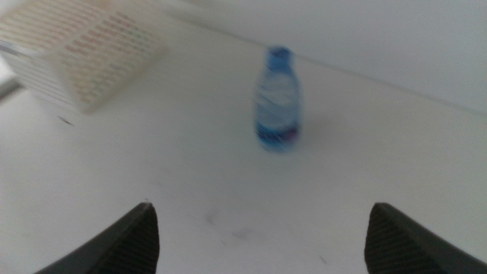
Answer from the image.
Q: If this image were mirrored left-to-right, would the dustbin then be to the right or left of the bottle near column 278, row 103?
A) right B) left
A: A
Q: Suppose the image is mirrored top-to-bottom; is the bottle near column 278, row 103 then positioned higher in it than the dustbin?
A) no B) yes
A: B
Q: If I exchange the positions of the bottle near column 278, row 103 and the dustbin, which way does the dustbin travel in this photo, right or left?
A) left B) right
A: B
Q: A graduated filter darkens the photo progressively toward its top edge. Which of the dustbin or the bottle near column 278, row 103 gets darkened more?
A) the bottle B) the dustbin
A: B
